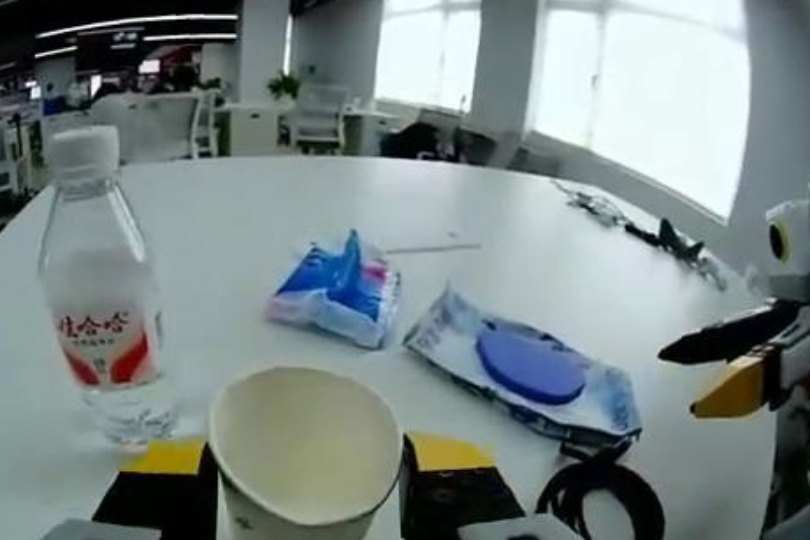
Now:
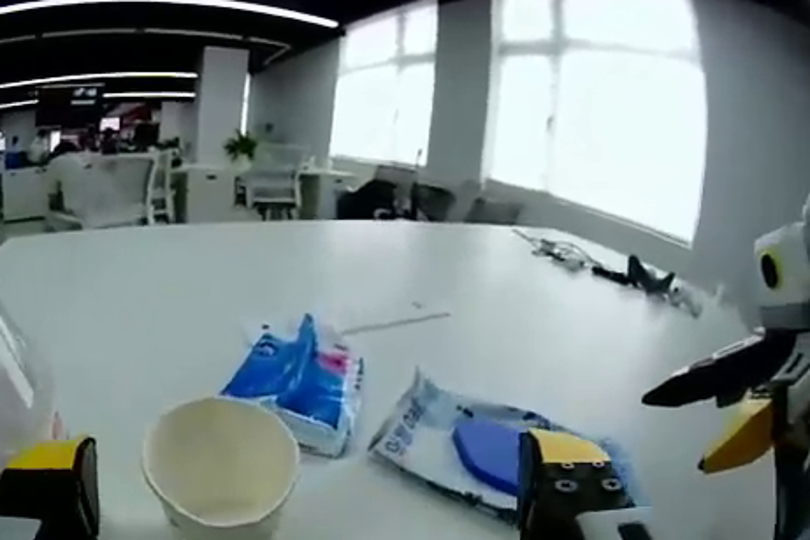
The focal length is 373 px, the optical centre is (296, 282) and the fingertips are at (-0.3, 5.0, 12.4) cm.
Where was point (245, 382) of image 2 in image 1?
[295, 286]
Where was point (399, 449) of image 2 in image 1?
[429, 345]
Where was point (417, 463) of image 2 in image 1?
[443, 359]
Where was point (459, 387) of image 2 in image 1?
[485, 304]
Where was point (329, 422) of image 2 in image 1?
[369, 317]
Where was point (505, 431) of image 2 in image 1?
[523, 346]
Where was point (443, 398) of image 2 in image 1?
[470, 311]
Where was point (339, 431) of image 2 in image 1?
[378, 327]
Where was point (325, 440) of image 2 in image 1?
[365, 332]
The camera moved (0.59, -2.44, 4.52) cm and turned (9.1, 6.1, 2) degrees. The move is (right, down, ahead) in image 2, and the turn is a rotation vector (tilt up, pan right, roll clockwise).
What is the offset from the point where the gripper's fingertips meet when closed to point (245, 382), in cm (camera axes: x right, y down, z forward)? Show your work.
Same point in image 1: (295, 286)
Lens distortion: too large to triangulate
Estimated depth ~ 31.2 cm
Right of the camera ~ -4.4 cm
Down from the camera ~ 8.6 cm
From the fingertips = (right, down, depth) - fingertips = (-4.4, 8.6, 31.2) - (-0.3, 5.0, 12.4) = (-4.1, 3.6, 18.8) cm
Would the fingertips close on that exact spot? no
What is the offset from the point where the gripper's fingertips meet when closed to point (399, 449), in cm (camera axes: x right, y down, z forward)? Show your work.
Same point in image 1: (429, 345)
Lens distortion: too large to triangulate
Estimated depth ~ 23.4 cm
Right of the camera ~ 7.2 cm
Down from the camera ~ 11.6 cm
From the fingertips = (right, down, depth) - fingertips = (7.2, 11.6, 23.4) - (-0.3, 5.0, 12.4) = (7.5, 6.6, 11.0) cm
Would the fingertips close on that exact spot? no
